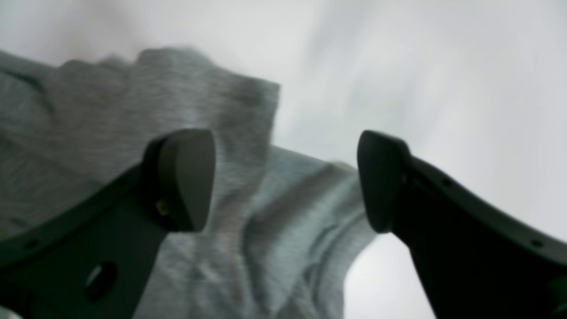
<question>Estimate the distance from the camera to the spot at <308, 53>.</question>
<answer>About 9.1 in.</answer>
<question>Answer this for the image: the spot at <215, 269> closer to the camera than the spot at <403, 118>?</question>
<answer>Yes.</answer>
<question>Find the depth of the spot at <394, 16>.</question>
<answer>About 9.6 in.</answer>
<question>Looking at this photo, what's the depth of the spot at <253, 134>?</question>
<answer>About 8.3 in.</answer>
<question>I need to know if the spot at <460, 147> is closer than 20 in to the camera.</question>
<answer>Yes.</answer>
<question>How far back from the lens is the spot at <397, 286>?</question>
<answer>About 8.9 in.</answer>
